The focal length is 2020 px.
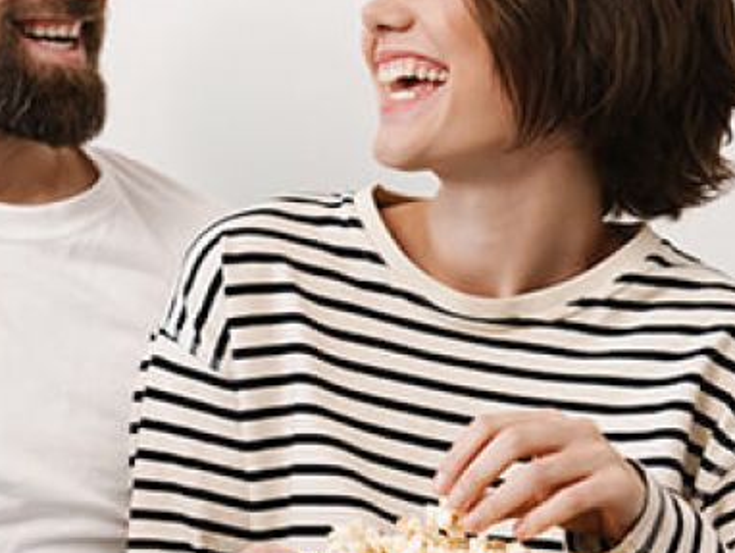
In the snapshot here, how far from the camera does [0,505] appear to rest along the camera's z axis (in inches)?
62.9

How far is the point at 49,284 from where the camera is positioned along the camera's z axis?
1.71 m

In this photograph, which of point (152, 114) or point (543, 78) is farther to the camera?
point (152, 114)

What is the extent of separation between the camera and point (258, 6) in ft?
7.08

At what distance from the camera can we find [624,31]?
5.43 feet

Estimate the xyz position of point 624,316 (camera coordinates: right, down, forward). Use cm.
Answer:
(21, 3, 168)

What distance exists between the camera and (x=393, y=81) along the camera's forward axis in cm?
166

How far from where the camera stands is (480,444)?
52.8 inches

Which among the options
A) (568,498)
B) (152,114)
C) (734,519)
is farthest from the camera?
(152,114)

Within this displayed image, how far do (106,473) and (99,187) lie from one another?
0.27 metres

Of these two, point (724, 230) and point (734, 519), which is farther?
point (724, 230)

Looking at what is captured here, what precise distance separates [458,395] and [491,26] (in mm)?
296

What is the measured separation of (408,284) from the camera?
168 cm

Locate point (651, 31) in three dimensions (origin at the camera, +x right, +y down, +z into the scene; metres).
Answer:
(0.23, -0.20, 1.68)

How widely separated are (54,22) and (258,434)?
435mm

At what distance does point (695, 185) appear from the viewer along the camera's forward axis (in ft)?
5.84

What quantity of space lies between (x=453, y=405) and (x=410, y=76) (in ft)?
0.88

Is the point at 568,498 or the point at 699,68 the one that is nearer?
the point at 568,498

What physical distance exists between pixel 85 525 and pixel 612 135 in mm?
546

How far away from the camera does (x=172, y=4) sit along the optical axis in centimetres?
216

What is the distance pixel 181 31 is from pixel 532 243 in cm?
63

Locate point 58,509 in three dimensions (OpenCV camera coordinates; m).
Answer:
(-0.25, 0.19, 1.63)

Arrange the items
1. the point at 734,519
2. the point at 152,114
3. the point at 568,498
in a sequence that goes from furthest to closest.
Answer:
the point at 152,114 > the point at 734,519 > the point at 568,498
